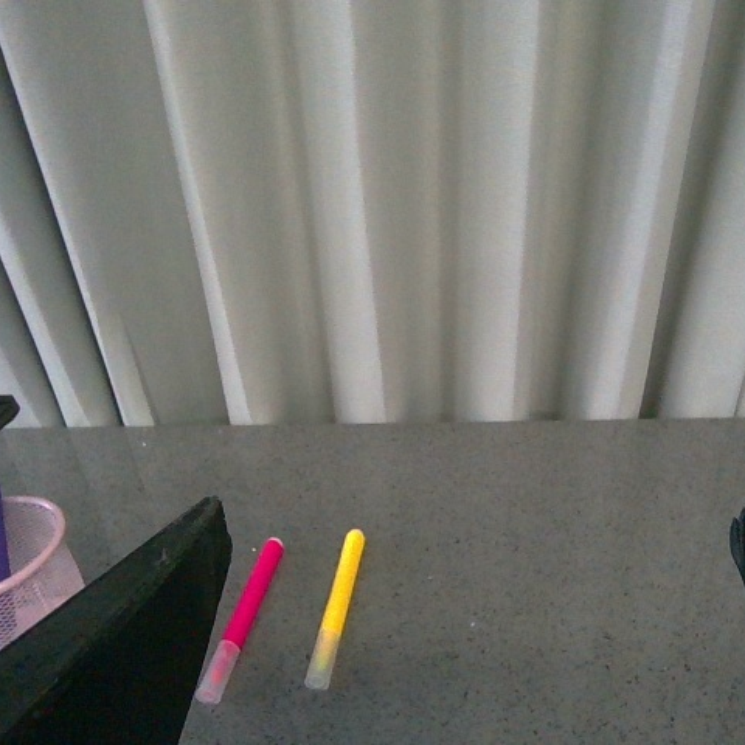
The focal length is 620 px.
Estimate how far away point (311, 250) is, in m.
0.625
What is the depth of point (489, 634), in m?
0.419
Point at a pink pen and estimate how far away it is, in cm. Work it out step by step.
Position in the image: (244, 610)
Edge pixels: (204, 704), (279, 540)
Size in pixels = sqrt((279 - 204)^2 + (704 - 540)^2) = 180 px
Physical size ≈ 13.2 cm
Distance = focal length * physical size / size in pixels = 620 * 13.2 / 180 = 45.5 cm
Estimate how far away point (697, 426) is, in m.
0.639
